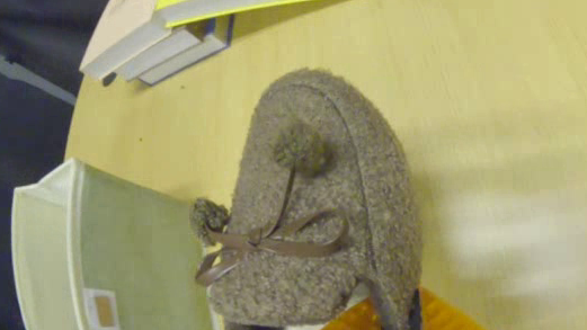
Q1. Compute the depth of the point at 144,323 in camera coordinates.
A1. 11.3 in.

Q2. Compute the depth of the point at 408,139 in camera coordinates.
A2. 12.8 in.

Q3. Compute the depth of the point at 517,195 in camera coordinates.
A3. 10.1 in.

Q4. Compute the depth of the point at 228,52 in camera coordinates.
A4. 19.9 in.

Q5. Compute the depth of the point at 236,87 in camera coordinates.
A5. 18.5 in.

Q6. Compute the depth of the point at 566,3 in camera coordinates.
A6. 10.9 in.

